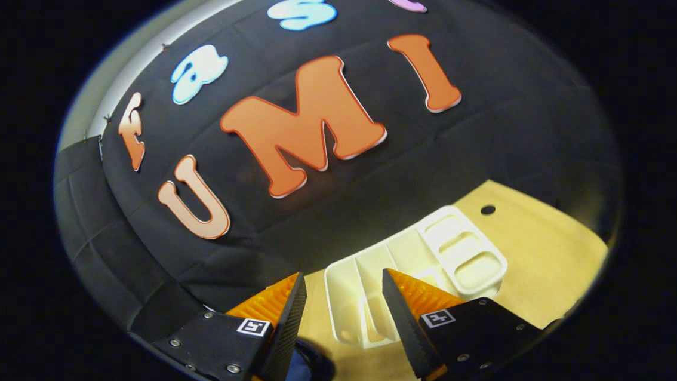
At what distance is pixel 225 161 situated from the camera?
45.7cm

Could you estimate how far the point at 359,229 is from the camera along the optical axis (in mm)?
596

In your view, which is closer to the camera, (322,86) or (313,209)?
(322,86)

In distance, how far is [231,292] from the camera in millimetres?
684

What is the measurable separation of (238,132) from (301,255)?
0.498m

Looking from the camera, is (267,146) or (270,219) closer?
(267,146)

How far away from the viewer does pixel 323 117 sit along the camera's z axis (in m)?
0.417

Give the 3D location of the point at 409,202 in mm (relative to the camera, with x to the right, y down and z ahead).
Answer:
(218, 43, 561)

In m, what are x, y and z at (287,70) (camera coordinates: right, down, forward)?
(-0.121, -0.329, 0.365)

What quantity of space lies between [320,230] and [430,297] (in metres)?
0.516

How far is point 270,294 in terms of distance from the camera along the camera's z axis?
0.103 m

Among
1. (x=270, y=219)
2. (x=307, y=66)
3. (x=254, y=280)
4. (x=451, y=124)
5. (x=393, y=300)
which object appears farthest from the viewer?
(x=254, y=280)

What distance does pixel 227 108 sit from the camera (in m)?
0.395

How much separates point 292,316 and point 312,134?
0.422m

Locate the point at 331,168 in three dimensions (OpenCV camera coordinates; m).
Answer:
(-0.017, -0.063, 0.485)

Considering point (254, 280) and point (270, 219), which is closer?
point (270, 219)

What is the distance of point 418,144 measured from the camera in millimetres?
464

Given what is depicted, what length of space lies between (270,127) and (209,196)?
0.311m

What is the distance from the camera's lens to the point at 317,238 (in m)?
0.604

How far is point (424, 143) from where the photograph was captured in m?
0.463

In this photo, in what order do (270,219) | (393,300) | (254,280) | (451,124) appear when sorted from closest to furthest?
(393,300) < (451,124) < (270,219) < (254,280)

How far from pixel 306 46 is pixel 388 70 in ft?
0.703

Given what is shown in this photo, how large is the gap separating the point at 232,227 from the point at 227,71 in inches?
21.52
